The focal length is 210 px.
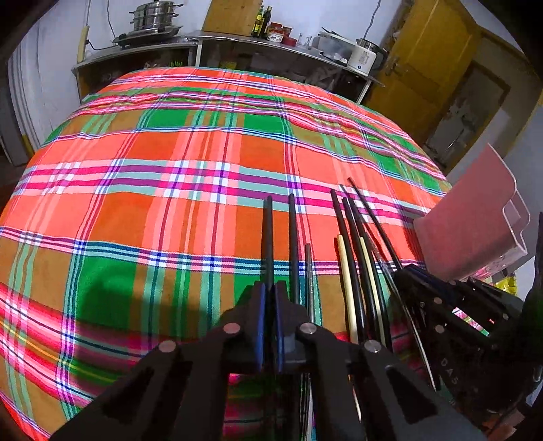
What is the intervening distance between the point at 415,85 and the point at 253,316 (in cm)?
180.3

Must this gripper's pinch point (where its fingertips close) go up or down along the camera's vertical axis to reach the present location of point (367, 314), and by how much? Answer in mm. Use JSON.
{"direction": "down", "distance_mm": 25}

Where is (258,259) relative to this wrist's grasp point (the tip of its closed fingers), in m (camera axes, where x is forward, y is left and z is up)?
(0.006, 0.006, 0.018)

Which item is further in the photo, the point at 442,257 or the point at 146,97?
the point at 146,97

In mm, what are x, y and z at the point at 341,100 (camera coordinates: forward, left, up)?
(400, -174, 314)

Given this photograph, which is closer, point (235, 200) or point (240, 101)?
point (235, 200)

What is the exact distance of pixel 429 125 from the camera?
1310 millimetres

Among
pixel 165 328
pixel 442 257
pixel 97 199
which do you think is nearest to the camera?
pixel 165 328

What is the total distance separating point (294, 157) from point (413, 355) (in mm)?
217

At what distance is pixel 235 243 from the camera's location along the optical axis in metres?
0.138

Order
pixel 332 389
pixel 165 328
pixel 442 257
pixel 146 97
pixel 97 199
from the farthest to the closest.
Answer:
pixel 146 97 → pixel 442 257 → pixel 97 199 → pixel 165 328 → pixel 332 389

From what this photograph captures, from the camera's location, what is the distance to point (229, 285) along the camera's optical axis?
12.4 centimetres

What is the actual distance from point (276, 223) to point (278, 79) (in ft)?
1.288

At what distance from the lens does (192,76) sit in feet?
0.975

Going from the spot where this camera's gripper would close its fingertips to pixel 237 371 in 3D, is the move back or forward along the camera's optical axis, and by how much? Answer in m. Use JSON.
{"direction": "back", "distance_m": 0.066}

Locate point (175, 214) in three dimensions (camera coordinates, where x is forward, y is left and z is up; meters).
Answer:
(0.135, 0.064, 0.013)

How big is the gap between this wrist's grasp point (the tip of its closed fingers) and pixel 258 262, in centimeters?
1.7

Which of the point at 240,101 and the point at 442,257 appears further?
the point at 240,101

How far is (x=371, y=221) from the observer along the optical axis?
18.4 cm

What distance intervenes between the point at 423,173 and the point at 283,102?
0.278 meters

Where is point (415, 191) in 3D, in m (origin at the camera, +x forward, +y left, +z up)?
(0.248, -0.216, 0.062)

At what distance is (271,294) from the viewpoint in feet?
0.388

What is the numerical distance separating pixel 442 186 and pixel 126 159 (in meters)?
0.492

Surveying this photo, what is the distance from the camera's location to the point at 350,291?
0.137 m

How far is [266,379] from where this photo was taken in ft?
0.325

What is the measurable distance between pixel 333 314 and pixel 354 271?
0.038m

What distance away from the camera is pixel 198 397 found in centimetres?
4.3
